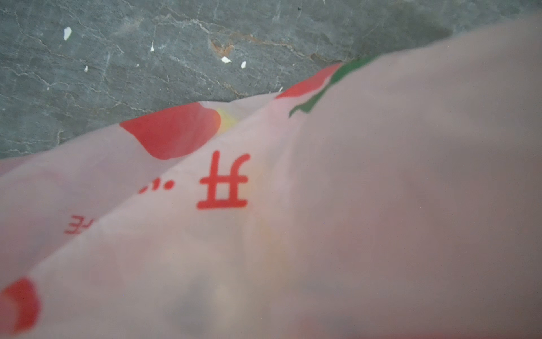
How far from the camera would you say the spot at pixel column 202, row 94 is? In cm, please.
14.3 centimetres.
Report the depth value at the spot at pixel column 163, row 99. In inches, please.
5.7 inches.
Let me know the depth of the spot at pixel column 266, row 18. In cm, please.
14.8 centimetres.
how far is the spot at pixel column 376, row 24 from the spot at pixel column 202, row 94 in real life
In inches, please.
5.6 inches.
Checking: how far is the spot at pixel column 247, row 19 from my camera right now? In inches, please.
5.8 inches.
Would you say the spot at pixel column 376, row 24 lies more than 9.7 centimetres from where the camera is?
Yes.
